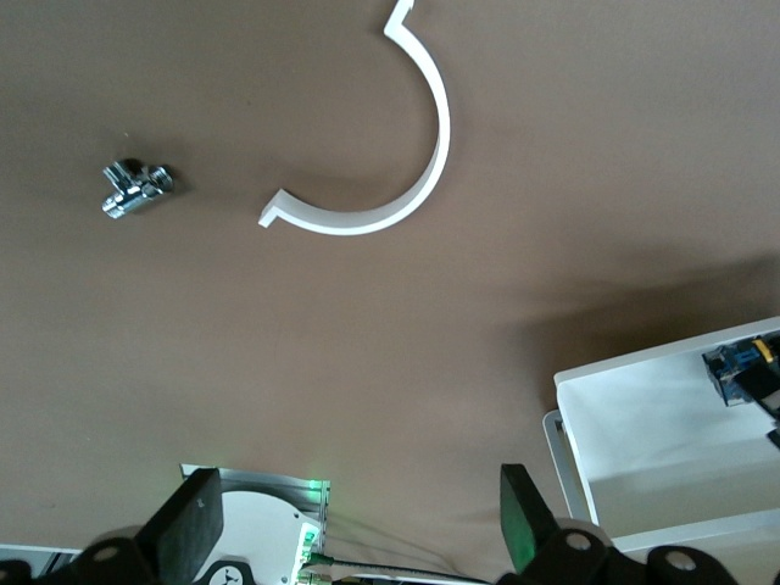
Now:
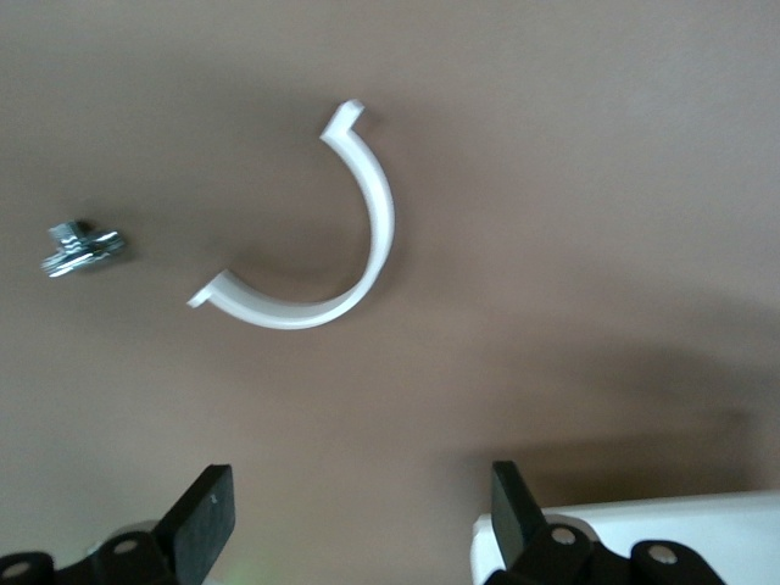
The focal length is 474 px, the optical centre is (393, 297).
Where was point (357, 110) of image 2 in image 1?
[409, 2]
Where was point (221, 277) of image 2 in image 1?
[278, 197]
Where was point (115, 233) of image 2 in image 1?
[163, 169]
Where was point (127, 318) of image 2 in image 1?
[188, 251]
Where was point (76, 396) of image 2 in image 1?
[147, 335]
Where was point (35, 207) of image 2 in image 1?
[75, 152]
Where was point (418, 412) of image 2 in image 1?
[481, 295]
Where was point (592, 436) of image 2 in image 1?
[640, 291]
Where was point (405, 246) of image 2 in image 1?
[463, 137]
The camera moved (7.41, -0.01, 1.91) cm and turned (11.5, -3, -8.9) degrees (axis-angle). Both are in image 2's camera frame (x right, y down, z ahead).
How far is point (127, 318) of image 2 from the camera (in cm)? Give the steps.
In image 1: (188, 251)
Lens distortion: small
Without the rotation = (188, 251) rotated by (-11.5, 3, 8.9) degrees = (220, 318)
Shift in x = 220 − 127 = 93 px
Pixels from centre = 220 − 393 = -173 px
Depth = (focal length × move right − pixels from centre × move ahead) / shift = (474 × 7.41 − (-173) × 1.91) / 93 = (3512.34 − (-330.43)) / 93 = 3842.77 / 93 = 41.3 cm
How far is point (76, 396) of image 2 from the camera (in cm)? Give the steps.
In image 1: (147, 335)
Lens distortion: small
Without the rotation = (147, 335) rotated by (-11.5, 3, 8.9) degrees = (161, 393)
Shift in x = 161 − 76 = 85 px
Pixels from centre = 161 − 393 = -232 px
Depth = (focal length × move right − pixels from centre × move ahead) / shift = (474 × 7.41 − (-232) × 1.91) / 85 = (3512.34 − (-443.12)) / 85 = 3955.46 / 85 = 46.5 cm
